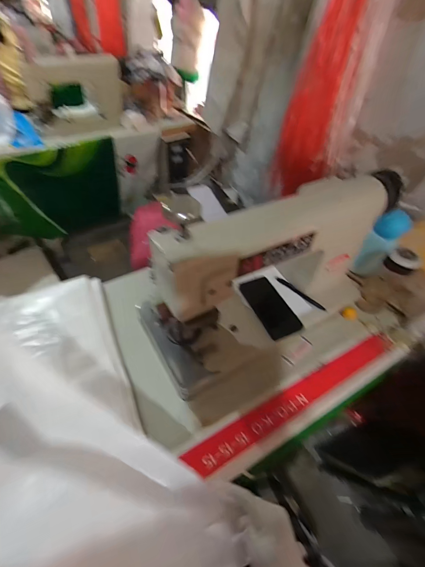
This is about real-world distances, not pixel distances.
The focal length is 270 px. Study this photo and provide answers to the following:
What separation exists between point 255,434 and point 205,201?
55.36 inches

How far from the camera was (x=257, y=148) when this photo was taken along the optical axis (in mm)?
1495

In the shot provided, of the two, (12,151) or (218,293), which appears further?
(12,151)

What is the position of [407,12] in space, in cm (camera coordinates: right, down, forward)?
(55.0, -76.7, 83.3)

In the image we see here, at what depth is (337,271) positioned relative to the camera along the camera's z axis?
26.43 inches

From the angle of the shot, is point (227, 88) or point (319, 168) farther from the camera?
point (227, 88)

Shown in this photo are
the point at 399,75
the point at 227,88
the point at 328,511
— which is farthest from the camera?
the point at 227,88

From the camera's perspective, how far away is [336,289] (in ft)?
2.206

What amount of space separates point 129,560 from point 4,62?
2.745 m

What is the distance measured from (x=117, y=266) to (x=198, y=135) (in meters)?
1.074

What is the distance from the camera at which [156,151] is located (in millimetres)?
1683

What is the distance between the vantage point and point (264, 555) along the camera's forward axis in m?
0.334

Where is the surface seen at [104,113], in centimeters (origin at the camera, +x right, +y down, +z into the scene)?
(-61.6, -95.8, 154.6)

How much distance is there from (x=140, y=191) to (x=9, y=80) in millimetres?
1248

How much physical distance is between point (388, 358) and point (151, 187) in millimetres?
1678

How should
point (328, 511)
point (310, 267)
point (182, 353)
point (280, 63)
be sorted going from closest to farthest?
point (182, 353), point (310, 267), point (328, 511), point (280, 63)

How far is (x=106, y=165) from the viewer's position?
5.290ft

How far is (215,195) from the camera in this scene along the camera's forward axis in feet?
5.308

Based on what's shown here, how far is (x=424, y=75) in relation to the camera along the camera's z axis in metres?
0.862

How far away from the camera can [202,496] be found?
35.4 centimetres

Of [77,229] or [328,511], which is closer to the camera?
[328,511]

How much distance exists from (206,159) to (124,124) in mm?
524

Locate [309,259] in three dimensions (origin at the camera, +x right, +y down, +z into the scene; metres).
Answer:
(0.215, -0.053, 0.614)
